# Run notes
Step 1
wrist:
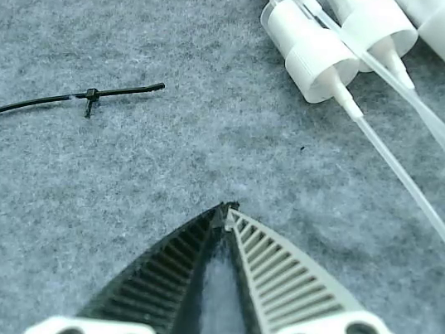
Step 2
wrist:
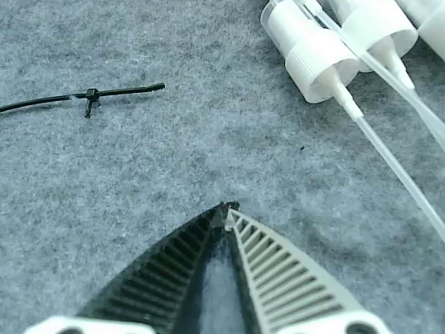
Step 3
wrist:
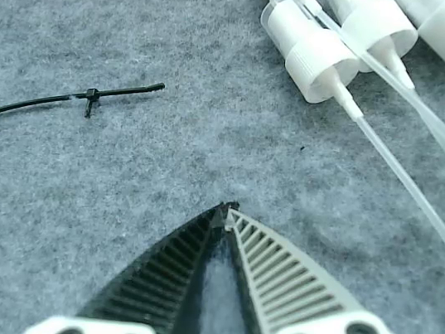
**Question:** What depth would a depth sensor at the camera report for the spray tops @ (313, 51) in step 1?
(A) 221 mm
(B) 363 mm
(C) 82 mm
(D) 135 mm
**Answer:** D

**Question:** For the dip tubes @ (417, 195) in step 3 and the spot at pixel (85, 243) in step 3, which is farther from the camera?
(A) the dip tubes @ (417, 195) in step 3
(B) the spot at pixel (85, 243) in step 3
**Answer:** B

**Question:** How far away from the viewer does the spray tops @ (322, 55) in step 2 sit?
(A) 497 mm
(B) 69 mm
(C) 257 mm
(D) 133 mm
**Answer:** D

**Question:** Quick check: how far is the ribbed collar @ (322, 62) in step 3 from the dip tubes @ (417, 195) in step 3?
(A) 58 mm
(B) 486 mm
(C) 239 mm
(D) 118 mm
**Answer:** A

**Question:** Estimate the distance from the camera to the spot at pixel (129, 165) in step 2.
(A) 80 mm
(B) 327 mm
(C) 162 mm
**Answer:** C

